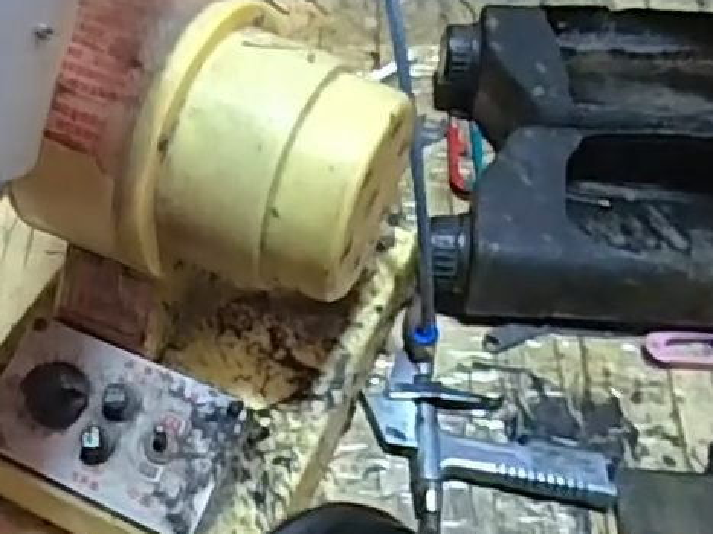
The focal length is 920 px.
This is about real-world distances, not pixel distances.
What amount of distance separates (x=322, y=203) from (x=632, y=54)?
389 millimetres

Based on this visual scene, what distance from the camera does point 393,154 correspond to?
0.387 meters

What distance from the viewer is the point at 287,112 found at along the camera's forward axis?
34.3 centimetres

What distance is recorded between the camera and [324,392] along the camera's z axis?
439 mm

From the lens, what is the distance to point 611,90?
0.653 meters

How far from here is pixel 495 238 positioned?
1.627 ft

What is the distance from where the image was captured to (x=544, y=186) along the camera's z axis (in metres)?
0.514

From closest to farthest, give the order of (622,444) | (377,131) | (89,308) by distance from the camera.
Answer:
(377,131) → (89,308) → (622,444)

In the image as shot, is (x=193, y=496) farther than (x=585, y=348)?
No

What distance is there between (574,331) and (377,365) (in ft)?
0.363

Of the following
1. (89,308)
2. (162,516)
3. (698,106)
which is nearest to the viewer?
(162,516)

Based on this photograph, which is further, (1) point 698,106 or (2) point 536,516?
(1) point 698,106

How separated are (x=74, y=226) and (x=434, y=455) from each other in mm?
215

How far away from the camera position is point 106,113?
33.6 centimetres

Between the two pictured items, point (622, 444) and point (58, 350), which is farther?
point (622, 444)

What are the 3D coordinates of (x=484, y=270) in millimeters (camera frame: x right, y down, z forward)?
(65, 2, 498)

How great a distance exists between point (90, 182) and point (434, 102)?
0.350 metres

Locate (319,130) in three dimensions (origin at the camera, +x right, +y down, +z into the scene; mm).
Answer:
(-14, -51, 340)

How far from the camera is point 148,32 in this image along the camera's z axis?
0.337 metres

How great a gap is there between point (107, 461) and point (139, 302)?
74 millimetres

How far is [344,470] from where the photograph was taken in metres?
0.479

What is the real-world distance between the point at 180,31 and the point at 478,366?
0.873ft

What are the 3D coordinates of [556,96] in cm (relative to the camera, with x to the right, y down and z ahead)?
(11.4, -9.9, 55.7)
